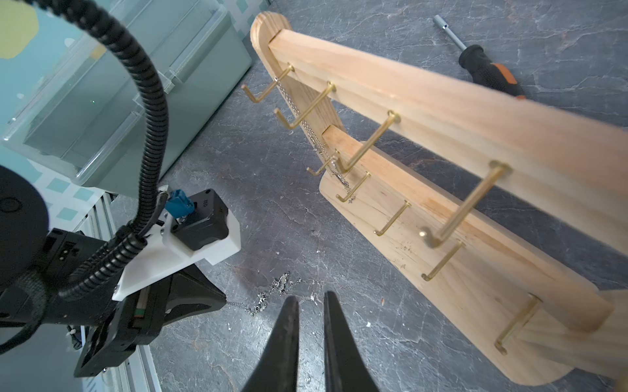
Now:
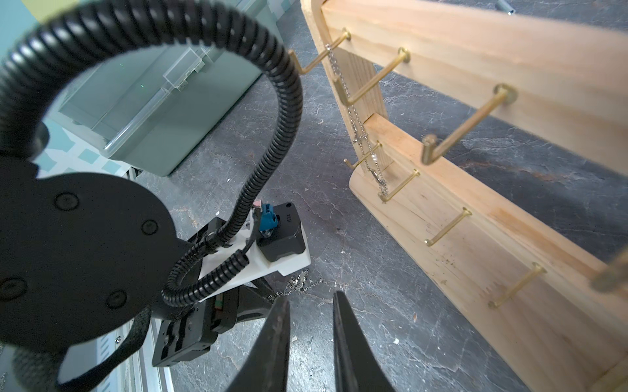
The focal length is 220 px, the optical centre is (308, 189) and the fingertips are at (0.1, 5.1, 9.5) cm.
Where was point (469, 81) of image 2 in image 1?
[374, 107]
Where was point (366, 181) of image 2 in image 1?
[333, 184]
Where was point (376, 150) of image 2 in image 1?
[336, 157]
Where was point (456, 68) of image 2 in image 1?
[363, 98]
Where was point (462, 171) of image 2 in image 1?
[401, 170]
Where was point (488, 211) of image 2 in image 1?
[421, 201]
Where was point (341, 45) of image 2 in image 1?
[289, 74]
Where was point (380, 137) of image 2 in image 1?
[336, 145]
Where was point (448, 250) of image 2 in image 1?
[405, 237]
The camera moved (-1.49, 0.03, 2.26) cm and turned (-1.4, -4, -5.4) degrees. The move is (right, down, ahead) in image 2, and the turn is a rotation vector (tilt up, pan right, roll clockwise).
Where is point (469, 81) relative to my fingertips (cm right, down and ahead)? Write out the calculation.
Same point in image 1: (374, 107)
Lens distortion: small
Corrected for the turn = (374, 107) rotated by (1.4, 4, 5.4) degrees = (400, 106)
Shift in x = 400 − 469 = -69 px
Pixels from centre = 400 − 308 = 92 px
Depth = (focal length × move right − pixels from centre × move ahead) ÷ shift = (220 × (-1.49) − 92 × 2.26) ÷ (-69) = (-327.8 − 207.92) ÷ (-69) = -535.72 ÷ (-69) = 7.8 cm
Right of the camera ≈ 5.7 cm
Down from the camera ≈ -3.6 cm
From the fingertips = (right, down, depth) − fingertips = (5.7, -3.6, 7.8) − (0.1, 5.1, 9.5) = (5.6, -8.7, -1.7) cm
Would the fingertips close on that exact spot? no
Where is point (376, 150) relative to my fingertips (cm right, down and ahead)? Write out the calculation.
Same point in image 1: (336, 157)
Lens distortion: small
Corrected for the turn = (336, 157) rotated by (1.4, 4, 5.4) degrees = (355, 155)
Shift in x = 355 − 376 = -21 px
Pixels from centre = 355 − 308 = 47 px
Depth = (focal length × move right − pixels from centre × move ahead) ÷ shift = (220 × (-1.49) − 47 × 2.26) ÷ (-21) = (-327.8 − 106.22) ÷ (-21) = -434.02 ÷ (-21) = 20.7 cm
Right of the camera ≈ 6.4 cm
Down from the camera ≈ -3.4 cm
From the fingertips = (right, down, depth) − fingertips = (6.4, -3.4, 20.7) − (0.1, 5.1, 9.5) = (6.3, -8.5, 11.2) cm
Would the fingertips close on that exact spot? no
